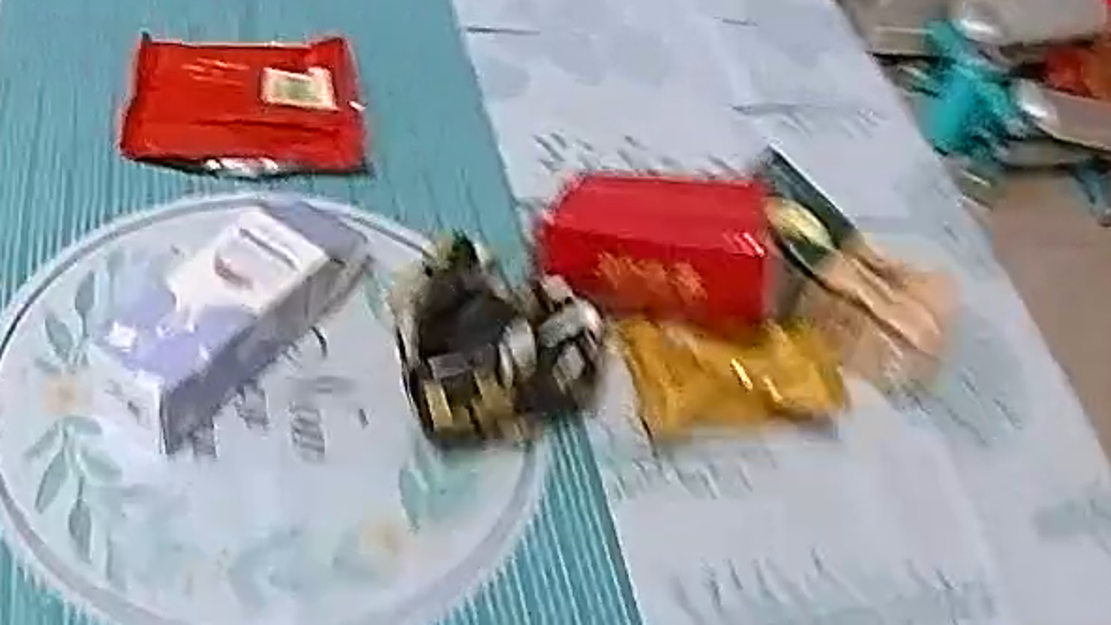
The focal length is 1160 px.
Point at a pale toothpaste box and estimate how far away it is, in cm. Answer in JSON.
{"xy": [197, 321], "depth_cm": 37.7}
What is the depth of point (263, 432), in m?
0.395
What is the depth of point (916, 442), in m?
0.435
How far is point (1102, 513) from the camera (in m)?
0.425
